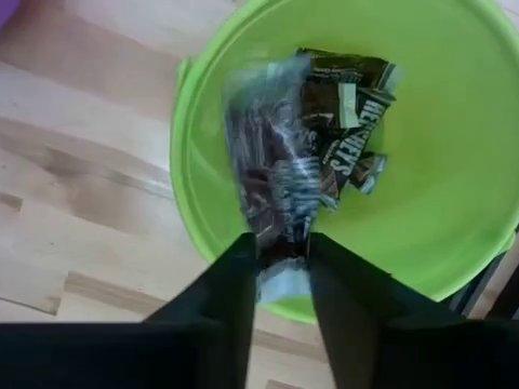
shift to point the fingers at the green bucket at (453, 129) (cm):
8.9 to the right, 2.3 up
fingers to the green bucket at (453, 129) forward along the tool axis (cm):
8.2
